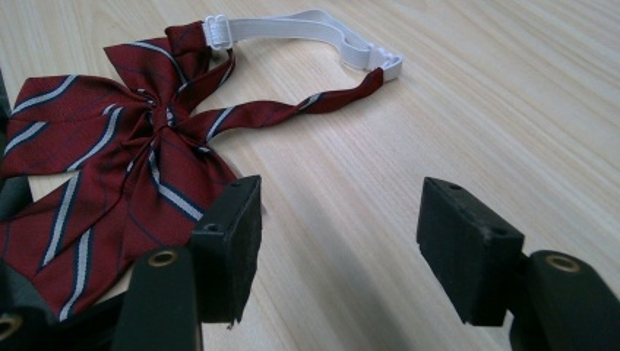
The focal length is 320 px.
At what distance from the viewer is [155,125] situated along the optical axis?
153mm

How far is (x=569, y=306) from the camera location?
5.3cm

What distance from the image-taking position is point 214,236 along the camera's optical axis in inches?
2.61

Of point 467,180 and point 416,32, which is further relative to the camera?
point 416,32

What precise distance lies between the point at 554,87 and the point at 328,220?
5.15 inches

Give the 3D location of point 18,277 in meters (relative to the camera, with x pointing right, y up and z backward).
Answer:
(-0.128, -0.045, -0.139)

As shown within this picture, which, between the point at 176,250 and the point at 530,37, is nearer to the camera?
the point at 176,250

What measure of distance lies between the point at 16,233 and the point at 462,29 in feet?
0.808

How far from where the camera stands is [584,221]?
0.417 feet

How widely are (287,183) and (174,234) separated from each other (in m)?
0.054

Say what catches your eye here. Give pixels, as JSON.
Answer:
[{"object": "bow tie", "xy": [110, 161]}]

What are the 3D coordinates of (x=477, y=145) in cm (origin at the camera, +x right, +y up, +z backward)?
(7.8, 1.4, -14.7)

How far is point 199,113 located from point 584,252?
0.573 ft

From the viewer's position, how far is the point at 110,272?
5.35 inches

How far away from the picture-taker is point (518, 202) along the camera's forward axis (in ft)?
0.438

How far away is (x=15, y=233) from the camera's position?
14.1cm

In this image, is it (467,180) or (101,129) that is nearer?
(467,180)

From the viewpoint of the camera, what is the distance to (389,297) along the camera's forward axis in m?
0.123
